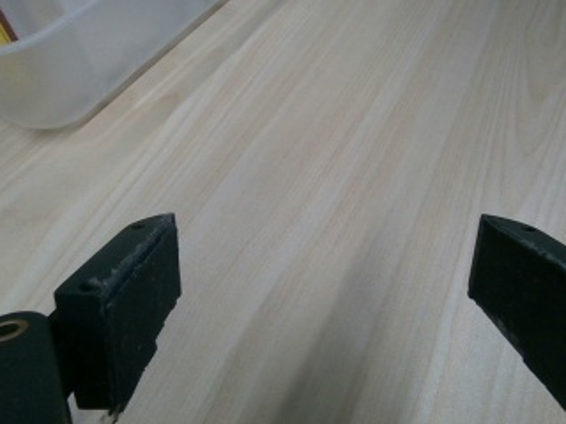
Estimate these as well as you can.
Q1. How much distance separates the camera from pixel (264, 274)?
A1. 0.149 meters

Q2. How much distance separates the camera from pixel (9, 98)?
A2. 0.151 meters

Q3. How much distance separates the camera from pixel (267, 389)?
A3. 0.129 meters

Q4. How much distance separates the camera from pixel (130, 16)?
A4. 0.170 meters

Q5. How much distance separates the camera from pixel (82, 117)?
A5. 0.183 meters

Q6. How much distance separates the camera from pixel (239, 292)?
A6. 0.145 meters

